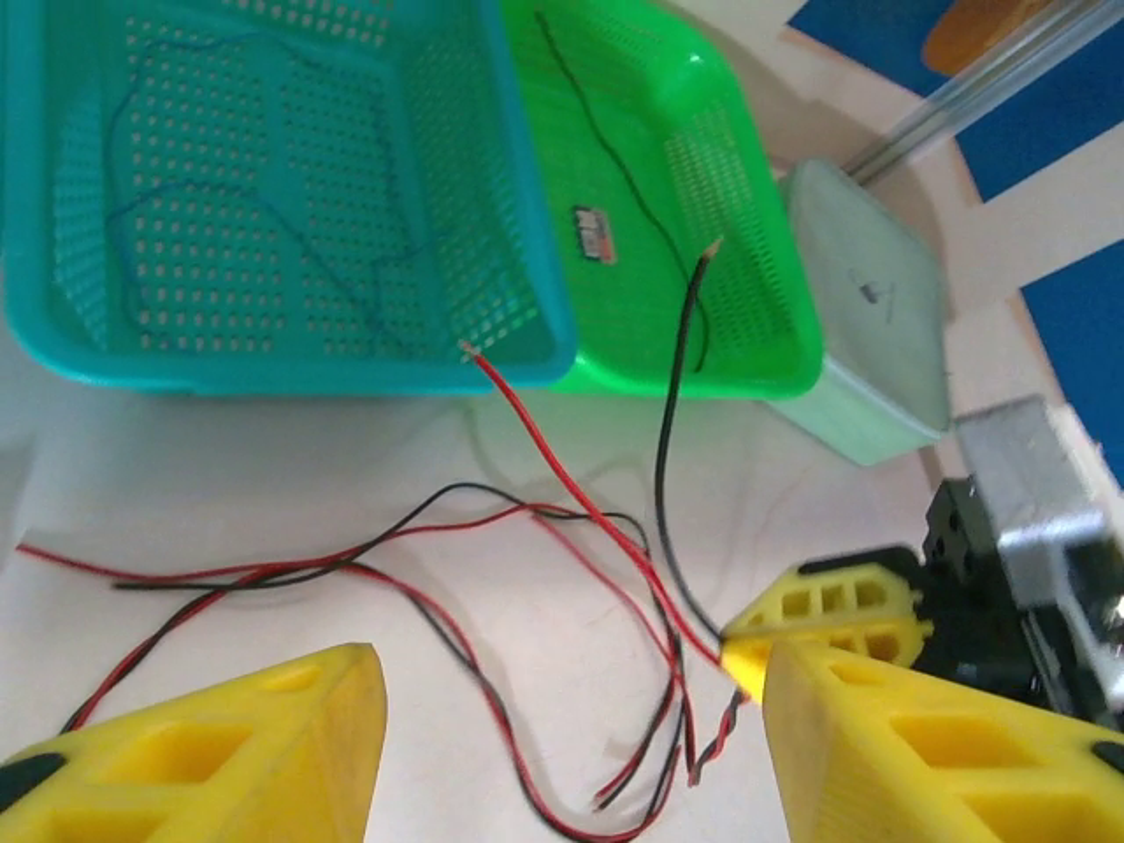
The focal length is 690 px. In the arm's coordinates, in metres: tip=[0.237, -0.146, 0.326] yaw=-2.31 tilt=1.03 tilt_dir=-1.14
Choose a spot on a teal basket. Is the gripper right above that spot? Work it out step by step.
Teal basket: pixel (271, 197)
Going straight down, the gripper lands at: (225, 740)
Offset right in the picture ≈ -0.036 m (as if seen from straight overhead; perspective puts the point's pixel right of the landing spot)
Offset up in the picture ≈ 0.317 m
Picture right, in the arm's axes = (cos(yaw), sin(yaw)) = (cos(-2.31), sin(-2.31)) = (-0.674, -0.739)
Picture up, in the arm's axes = (-sin(yaw), cos(yaw)) = (0.739, -0.674)
Move = offset right × picture right + offset up × picture up = -0.036 × (-0.674, -0.739) + 0.317 × (0.739, -0.674) = (0.259, -0.187) m
New position = tip + move = (0.237, -0.146) + (0.259, -0.187) = (0.496, -0.333) m
Distance to move = √(0.259² + (-0.187)²) = 0.319 m
Lined up (within 0.02 m)? 0.319 ≥ 0.02, so no
